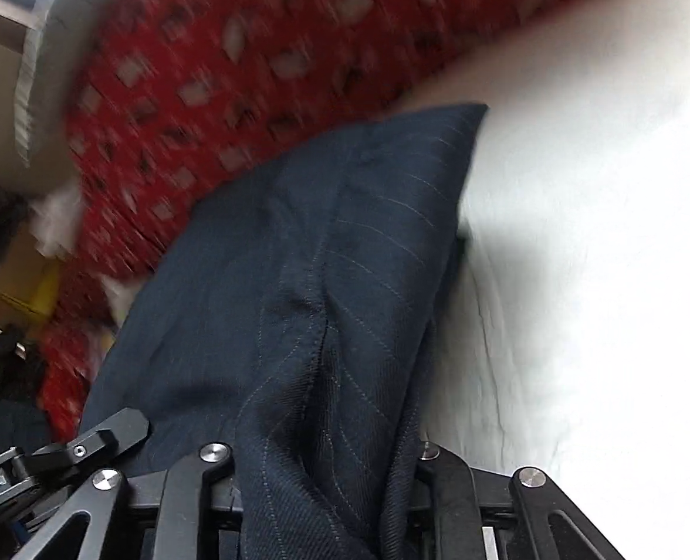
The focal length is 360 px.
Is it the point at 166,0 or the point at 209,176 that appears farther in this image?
the point at 209,176

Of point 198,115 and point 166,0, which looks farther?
point 198,115

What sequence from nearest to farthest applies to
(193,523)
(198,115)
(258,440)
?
1. (193,523)
2. (258,440)
3. (198,115)

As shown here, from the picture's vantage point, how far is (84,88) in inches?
11.75

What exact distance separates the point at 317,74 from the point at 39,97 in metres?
0.336

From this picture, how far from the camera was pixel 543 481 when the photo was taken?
0.070 m

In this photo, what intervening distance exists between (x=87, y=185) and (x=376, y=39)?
1.547 feet

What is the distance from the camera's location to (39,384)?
0.669m

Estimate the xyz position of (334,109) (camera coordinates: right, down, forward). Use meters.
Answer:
(-0.008, -0.172, 0.336)

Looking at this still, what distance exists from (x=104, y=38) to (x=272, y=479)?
0.416 metres

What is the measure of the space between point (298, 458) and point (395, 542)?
0.105 ft

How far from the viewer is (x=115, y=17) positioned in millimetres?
230

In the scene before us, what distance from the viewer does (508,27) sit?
0.234m

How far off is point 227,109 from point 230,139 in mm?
41

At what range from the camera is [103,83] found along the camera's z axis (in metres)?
0.296

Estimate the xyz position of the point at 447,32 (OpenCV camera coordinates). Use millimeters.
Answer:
(95, -214, 251)

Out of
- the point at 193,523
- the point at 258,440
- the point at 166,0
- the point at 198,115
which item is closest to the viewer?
the point at 193,523

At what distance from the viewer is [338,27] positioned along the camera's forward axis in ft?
0.847

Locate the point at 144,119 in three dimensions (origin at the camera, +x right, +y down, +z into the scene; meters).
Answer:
(-0.230, -0.191, 0.345)

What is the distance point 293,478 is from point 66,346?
960mm

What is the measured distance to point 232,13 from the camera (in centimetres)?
24.5

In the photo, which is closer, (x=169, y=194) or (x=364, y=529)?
(x=364, y=529)

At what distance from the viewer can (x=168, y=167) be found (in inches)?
16.15
